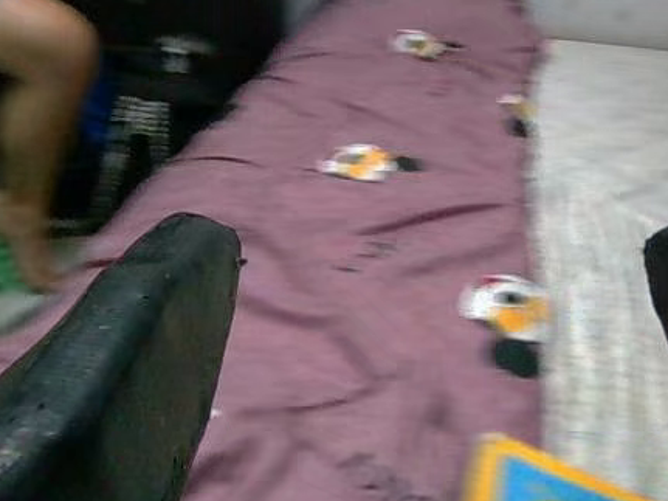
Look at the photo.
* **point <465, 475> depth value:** 16.8 in
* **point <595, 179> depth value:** 32.4 in
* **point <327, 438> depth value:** 17.8 in
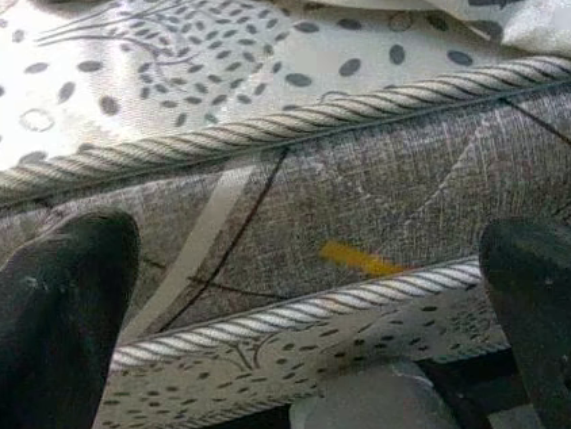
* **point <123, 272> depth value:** 3.8 in
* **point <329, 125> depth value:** 6.3 in
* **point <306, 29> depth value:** 7.2 in
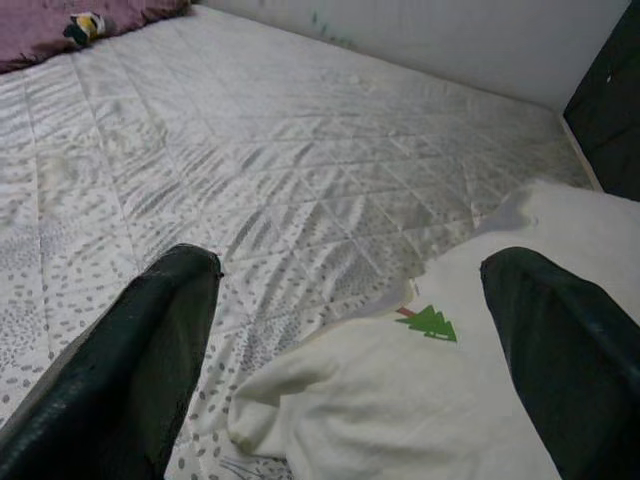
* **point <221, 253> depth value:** 20.8 in
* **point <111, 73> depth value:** 33.7 in
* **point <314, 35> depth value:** 52.4 in
